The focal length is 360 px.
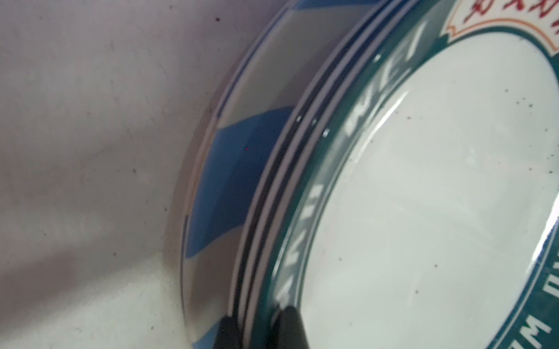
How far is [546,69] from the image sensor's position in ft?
0.47

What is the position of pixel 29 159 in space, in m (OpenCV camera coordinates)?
(-0.066, -0.003, 0.088)

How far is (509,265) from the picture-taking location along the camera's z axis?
189 millimetres

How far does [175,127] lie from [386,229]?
0.08 m

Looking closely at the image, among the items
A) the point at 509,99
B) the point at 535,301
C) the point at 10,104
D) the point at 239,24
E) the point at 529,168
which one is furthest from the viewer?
the point at 535,301

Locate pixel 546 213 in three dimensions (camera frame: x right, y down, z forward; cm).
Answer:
(12.1, 1.5, 18.9)

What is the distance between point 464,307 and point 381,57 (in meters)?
0.14

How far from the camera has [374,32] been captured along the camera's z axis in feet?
0.28

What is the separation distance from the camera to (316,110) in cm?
8.3

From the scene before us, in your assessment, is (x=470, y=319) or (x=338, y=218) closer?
(x=338, y=218)

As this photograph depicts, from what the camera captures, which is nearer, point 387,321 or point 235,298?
point 235,298

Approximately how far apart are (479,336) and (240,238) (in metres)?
0.15

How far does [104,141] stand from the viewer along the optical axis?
0.10 m

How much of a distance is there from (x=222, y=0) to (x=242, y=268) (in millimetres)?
69

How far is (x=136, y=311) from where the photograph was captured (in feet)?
0.40

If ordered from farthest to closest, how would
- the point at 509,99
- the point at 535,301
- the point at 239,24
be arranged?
the point at 535,301 → the point at 509,99 → the point at 239,24

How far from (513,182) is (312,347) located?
109 millimetres

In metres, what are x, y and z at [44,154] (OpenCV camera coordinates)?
(-0.063, -0.005, 0.090)

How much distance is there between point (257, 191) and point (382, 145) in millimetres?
50

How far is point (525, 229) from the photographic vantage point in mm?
187

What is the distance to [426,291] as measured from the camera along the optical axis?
0.517 feet

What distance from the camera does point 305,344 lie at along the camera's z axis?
0.09m

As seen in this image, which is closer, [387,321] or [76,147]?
[76,147]
